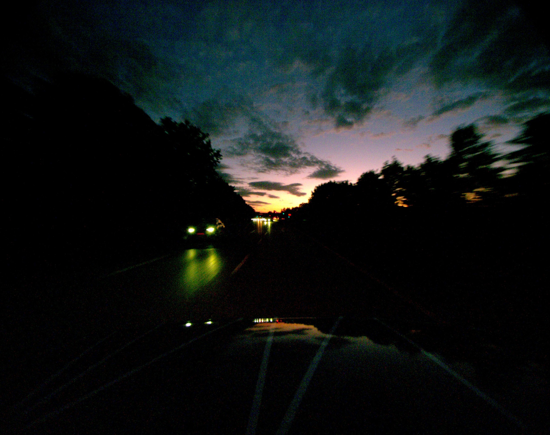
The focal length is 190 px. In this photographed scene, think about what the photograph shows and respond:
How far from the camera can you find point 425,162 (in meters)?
24.4

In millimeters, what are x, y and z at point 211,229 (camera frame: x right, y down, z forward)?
(-4484, 667, 13295)

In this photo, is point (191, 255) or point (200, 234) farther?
point (200, 234)

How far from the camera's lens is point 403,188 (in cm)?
2887

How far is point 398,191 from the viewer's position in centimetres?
2919

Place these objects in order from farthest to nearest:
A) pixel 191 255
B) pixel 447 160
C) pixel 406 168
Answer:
pixel 406 168 > pixel 447 160 > pixel 191 255

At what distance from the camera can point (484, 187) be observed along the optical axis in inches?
769

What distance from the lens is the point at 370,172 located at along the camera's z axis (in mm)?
34625

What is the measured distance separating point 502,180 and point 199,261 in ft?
75.9

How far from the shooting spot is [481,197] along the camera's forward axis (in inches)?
687

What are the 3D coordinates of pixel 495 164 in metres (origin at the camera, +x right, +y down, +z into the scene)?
(21.22, -5.31, 18.69)

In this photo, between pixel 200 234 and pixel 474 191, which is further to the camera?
pixel 474 191

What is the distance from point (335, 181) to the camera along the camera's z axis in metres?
60.1

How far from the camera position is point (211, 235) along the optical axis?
1312cm

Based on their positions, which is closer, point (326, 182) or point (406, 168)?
point (406, 168)

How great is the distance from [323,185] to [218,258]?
58472 millimetres

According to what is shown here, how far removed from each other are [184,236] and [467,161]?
28011mm

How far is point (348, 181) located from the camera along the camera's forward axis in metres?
52.3

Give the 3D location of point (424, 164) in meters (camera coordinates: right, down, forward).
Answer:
(19.11, -7.12, 24.91)

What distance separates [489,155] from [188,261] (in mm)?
27786

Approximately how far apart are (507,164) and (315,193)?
167ft

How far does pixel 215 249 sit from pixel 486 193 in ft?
76.3

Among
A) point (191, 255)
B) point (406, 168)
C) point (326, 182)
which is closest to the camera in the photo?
point (191, 255)
